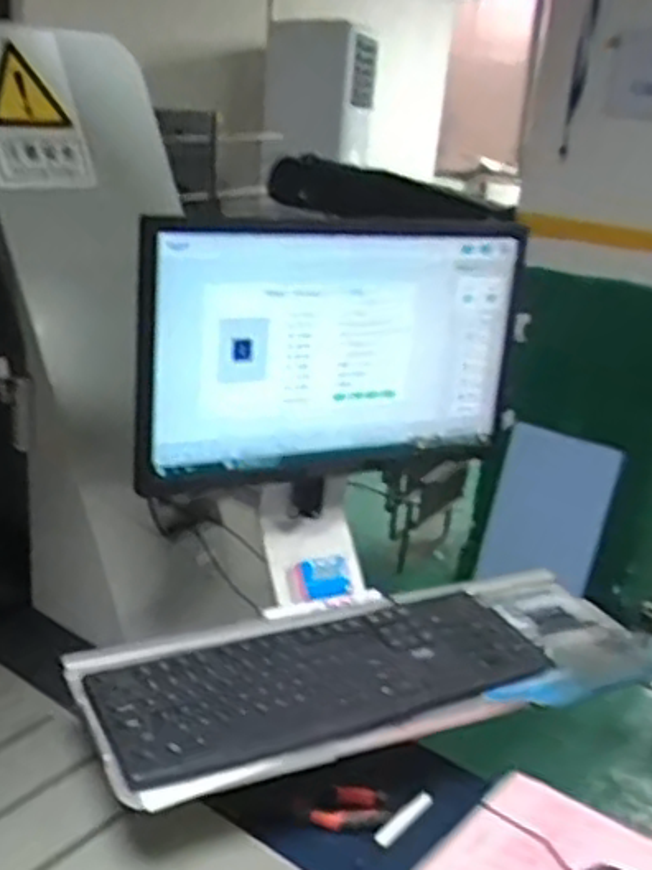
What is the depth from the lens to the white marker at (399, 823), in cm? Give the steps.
Edge pixels: (377, 844), (429, 793)
Real size across the view ≈ 6.8 cm
Apparent size = sqrt((429 - 377)^2 + (844 - 793)^2) = 73 px
Focal length ≈ 920 px
Depth = focal length * real size / apparent size = 920 * 6.8 / 73 = 85.7 cm
